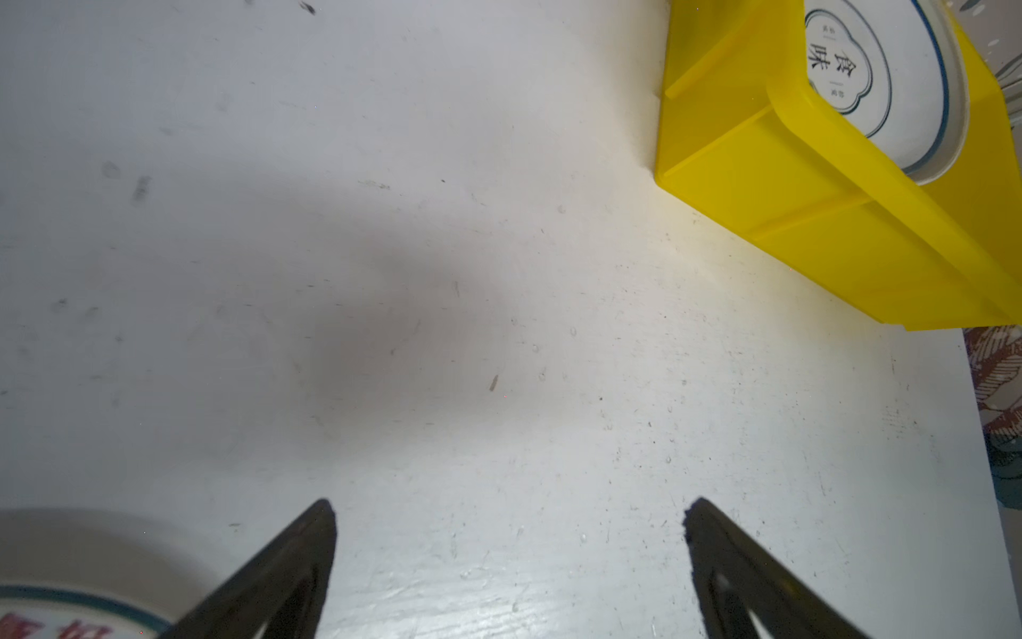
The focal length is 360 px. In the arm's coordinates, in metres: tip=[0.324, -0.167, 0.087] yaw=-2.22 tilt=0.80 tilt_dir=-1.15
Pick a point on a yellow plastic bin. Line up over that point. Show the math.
Yellow plastic bin: pixel (910, 249)
Going straight down, the gripper lands at: (429, 469)
Offset right in the image: about 0.316 m
Offset up in the image: about 0.120 m
Image right, in the arm's axes = (cos(yaw), sin(yaw)) = (cos(-2.22), sin(-2.22)) = (-0.605, -0.797)
Image up, in the arm's axes = (-sin(yaw), cos(yaw)) = (0.797, -0.605)
Move = offset right * image right + offset up * image up = 0.316 * (-0.605, -0.797) + 0.120 * (0.797, -0.605) = (-0.096, -0.324) m
Target = tip + move = (0.324, -0.167) + (-0.096, -0.324) = (0.228, -0.491) m
Length of the move = sqrt((-0.096)^2 + (-0.324)^2) = 0.338 m
Lined up before moving (within 0.02 m)? 0.338 >= 0.02, so no
